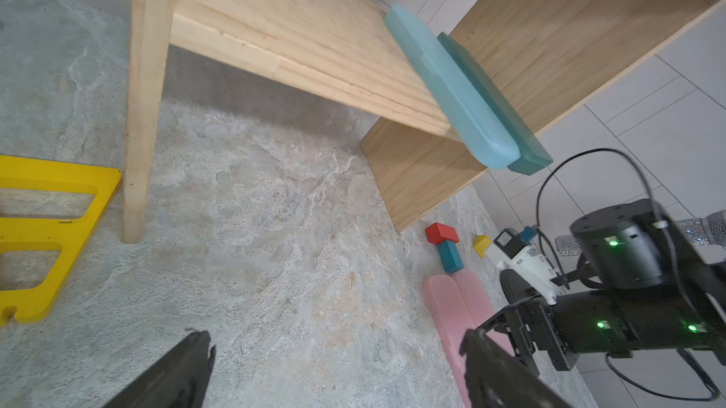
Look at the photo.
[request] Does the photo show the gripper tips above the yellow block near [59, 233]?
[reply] No.
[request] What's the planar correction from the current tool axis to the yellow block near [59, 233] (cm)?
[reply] To center the yellow block near [59, 233] on the tool axis, the gripper moves 22.0 cm left and 3.7 cm down.
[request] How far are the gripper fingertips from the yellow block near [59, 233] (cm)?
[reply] The fingertips are 25.0 cm from the yellow block near [59, 233].
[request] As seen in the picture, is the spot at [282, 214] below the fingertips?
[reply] No.
